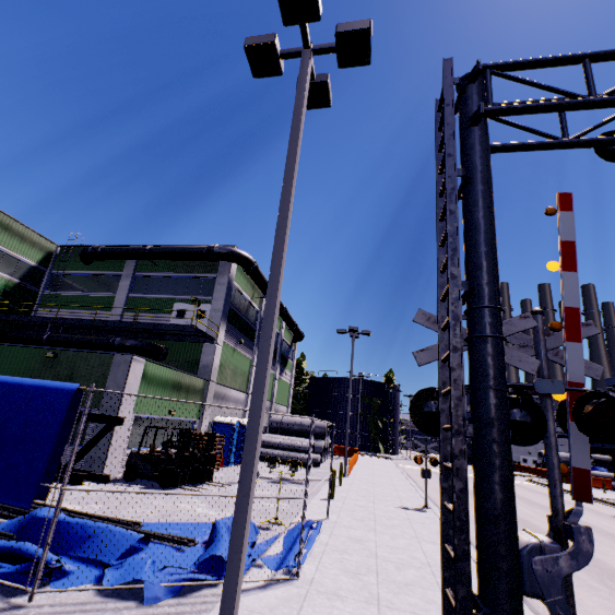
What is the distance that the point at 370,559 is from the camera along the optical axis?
8.34m

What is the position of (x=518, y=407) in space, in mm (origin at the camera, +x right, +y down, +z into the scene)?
(2939, 1414, 5022)

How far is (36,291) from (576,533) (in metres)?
34.1

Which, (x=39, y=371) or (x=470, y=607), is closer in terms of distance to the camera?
(x=470, y=607)

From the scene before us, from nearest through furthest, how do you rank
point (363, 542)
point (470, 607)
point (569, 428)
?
1. point (470, 607)
2. point (569, 428)
3. point (363, 542)

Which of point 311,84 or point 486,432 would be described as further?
point 311,84

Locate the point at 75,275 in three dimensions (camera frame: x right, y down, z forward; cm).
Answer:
(-1899, -256, 2777)

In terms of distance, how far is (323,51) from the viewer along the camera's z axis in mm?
6860

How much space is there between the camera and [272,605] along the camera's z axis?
221 inches

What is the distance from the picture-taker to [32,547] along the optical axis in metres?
5.68

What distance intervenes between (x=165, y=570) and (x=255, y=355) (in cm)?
2478

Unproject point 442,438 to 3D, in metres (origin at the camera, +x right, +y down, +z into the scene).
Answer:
(1.85, 1.81, 4.88)

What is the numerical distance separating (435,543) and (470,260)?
942 cm

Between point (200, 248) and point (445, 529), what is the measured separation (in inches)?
911

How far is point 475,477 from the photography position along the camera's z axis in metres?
4.29

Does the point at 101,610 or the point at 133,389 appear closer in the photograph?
the point at 101,610

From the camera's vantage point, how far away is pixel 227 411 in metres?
26.1

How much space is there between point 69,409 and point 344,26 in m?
8.49

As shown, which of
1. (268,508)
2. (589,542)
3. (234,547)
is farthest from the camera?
(268,508)

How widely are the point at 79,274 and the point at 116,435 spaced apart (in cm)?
1890

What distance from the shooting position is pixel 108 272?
2716 centimetres

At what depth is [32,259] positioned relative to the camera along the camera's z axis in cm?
2670

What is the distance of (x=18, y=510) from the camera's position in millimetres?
8228
